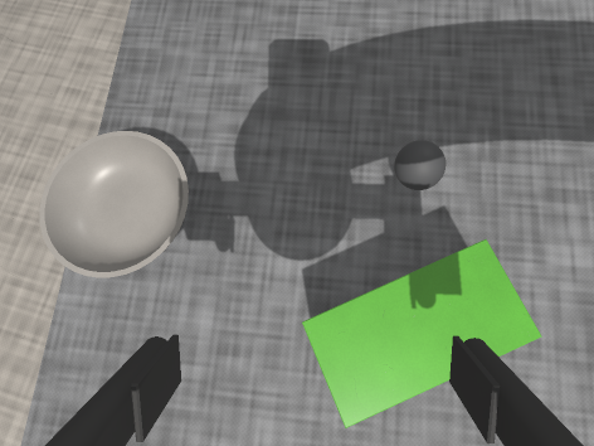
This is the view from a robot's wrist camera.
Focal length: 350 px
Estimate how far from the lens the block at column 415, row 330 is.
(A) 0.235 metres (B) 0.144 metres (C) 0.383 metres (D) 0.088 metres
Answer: (B)
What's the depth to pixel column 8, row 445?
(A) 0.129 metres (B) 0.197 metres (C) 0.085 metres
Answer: (B)
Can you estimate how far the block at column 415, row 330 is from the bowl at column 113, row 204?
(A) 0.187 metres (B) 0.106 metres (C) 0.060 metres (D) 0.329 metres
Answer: (A)
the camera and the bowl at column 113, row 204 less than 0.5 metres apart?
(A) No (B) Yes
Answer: (B)
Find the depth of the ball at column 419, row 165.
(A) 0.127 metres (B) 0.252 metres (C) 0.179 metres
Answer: (C)
